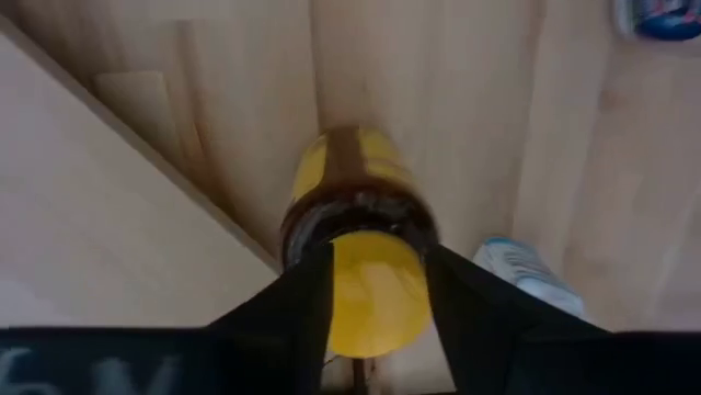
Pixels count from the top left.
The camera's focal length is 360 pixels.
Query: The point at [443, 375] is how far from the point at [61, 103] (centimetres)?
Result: Straight line: 35.4cm.
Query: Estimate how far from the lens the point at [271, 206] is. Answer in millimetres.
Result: The depth is 255mm.
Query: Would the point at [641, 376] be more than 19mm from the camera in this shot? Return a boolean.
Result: true
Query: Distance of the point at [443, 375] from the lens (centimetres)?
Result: I'd estimate 33.4cm.
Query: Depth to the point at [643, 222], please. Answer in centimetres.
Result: Maybe 27.5cm.
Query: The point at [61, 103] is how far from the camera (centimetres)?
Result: About 17.8cm from the camera.
